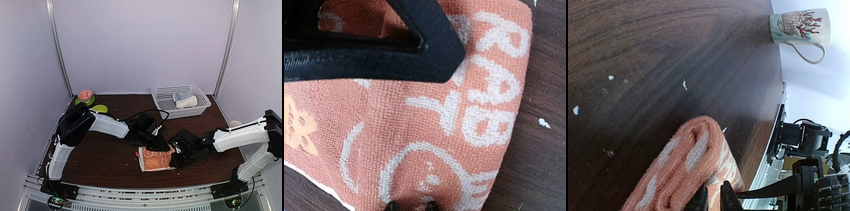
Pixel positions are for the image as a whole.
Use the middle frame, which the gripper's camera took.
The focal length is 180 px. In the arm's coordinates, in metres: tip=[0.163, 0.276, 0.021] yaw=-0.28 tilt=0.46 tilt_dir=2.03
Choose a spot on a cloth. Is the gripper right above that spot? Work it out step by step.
Cloth: at (411, 145)
Going straight down, the gripper lands at: (411, 209)
Gap right in the image ≈ 0.005 m
Gap up in the image ≈ 0.041 m
Image right, in the arm's axes = (cos(yaw), sin(yaw)) = (cos(-0.28), sin(-0.28)) = (0.961, -0.276)
Image up, in the arm's axes = (-sin(yaw), cos(yaw)) = (0.276, 0.961)
Move = gap right × image right + gap up × image up = 0.005 × (0.961, -0.276) + 0.041 × (0.276, 0.961) = (0.016, 0.038) m
New position = tip + move = (0.163, 0.276) + (0.016, 0.038) = (0.179, 0.314) m
Distance to move = √(0.016² + 0.038²) = 0.041 m
Lined up (within 0.02 m)? 0.041 ≥ 0.02, so no
